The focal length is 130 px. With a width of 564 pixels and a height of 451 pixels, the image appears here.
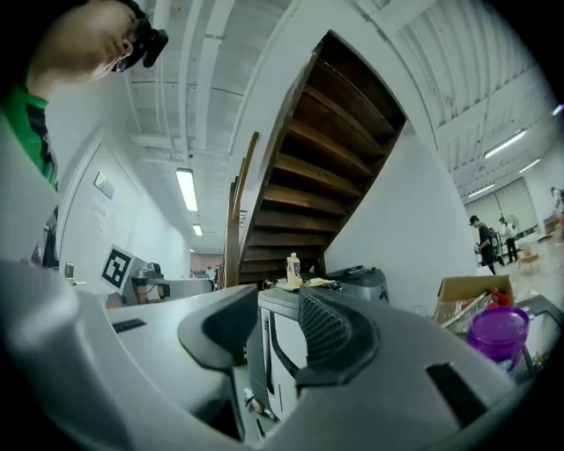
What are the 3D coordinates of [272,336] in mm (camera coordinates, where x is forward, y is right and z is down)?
(567, -42, 583)

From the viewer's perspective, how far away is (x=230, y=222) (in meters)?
1.654

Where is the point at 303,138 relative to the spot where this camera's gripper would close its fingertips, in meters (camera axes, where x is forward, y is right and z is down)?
(0.782, 0.176, -0.682)

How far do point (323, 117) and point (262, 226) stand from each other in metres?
1.101

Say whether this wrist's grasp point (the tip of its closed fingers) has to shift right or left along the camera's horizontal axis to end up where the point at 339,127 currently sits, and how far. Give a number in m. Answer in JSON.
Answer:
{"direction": "right", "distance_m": 0.501}

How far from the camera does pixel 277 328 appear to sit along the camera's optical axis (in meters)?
0.560

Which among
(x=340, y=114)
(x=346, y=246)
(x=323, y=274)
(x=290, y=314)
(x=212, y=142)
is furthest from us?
(x=323, y=274)

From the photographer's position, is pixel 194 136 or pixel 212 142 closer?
pixel 194 136

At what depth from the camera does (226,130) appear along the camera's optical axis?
4.078 ft

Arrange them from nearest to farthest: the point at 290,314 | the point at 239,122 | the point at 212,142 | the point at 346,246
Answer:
the point at 290,314 < the point at 239,122 < the point at 212,142 < the point at 346,246

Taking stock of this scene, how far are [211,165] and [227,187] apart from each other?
54.0 cm

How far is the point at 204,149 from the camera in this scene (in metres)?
1.164

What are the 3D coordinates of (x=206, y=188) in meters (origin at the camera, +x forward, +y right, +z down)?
(2.229, -1.364, -0.631)

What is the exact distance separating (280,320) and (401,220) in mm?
1439

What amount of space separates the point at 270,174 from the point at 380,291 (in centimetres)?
133.7

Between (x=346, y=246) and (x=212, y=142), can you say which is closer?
(x=212, y=142)

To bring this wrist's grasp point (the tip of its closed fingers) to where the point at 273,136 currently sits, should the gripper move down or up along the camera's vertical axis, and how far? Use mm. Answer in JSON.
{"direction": "up", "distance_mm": 683}

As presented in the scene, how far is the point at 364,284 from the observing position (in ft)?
3.069

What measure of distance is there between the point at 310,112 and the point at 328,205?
0.950m

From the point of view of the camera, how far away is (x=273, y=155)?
88.7 centimetres

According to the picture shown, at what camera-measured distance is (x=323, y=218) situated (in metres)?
1.687

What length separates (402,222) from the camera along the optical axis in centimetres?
108.8

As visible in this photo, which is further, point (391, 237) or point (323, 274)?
point (323, 274)

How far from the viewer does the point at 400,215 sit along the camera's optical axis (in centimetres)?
110.9

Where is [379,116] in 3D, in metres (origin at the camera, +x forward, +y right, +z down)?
(0.888, 0.934, -1.013)

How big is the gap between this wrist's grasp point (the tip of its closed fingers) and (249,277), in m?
1.911

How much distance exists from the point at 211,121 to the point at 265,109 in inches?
25.29
